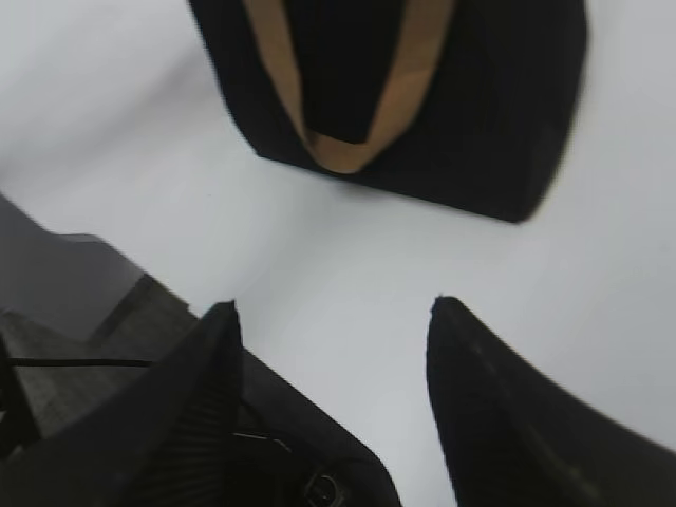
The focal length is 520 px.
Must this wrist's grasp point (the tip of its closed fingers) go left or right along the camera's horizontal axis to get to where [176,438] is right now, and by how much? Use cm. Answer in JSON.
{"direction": "left", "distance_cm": 2.2}

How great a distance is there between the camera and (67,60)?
62.2 cm

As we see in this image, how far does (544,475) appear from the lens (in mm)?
62

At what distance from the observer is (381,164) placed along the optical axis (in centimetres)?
38.4

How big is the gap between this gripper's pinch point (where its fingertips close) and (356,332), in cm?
25.5

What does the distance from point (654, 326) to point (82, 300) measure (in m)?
1.152

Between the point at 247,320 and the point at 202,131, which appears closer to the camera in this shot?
the point at 247,320

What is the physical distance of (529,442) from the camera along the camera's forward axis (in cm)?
6.8

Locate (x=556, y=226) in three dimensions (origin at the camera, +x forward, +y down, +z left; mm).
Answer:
(369, -6, -153)

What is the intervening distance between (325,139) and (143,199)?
20.2cm

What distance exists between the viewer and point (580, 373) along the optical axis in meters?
0.321

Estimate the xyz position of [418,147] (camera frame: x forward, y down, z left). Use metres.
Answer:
(0.356, -0.060, -0.054)

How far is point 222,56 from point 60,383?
131.9 centimetres

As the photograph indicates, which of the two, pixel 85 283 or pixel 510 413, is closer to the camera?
pixel 510 413

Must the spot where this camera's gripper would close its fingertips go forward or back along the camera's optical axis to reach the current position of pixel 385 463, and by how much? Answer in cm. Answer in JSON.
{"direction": "forward", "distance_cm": 20.6}

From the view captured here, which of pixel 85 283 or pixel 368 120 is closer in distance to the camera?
pixel 368 120

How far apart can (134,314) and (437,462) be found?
3.845ft

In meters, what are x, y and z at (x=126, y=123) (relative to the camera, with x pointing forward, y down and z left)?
(0.542, -0.116, 0.223)

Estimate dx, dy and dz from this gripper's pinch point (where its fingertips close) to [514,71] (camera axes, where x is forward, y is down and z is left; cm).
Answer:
(16.7, -11.6, -9.8)

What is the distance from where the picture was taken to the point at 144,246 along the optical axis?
46.1 centimetres

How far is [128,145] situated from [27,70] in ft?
0.739

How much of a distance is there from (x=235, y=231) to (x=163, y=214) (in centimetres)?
7.9

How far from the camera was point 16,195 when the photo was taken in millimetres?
536

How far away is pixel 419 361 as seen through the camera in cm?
35.1

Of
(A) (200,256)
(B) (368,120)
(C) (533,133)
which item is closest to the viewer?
(C) (533,133)

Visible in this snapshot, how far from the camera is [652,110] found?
39.2cm

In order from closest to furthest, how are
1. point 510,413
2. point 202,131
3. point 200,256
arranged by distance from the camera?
point 510,413 < point 200,256 < point 202,131
